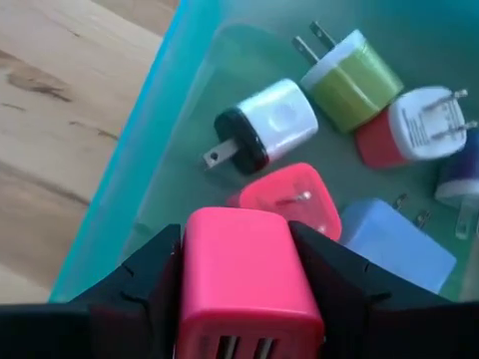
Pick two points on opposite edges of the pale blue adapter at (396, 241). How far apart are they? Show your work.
Real size ≈ 5.2 cm
Endpoints: (343, 212), (450, 272)
Apparent size = √((450 - 343)² + (272 - 212)²) = 123 px
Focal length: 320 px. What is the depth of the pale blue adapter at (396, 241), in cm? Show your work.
Distance from the camera = focal length · real size / apparent size = 320 · 5.2 / 123 = 13.5 cm
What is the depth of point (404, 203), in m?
0.17
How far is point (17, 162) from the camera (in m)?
0.15
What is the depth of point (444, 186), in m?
0.16
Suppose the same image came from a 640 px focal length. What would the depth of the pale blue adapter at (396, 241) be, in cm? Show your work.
Distance from the camera = focal length · real size / apparent size = 640 · 5.2 / 123 = 27.1 cm
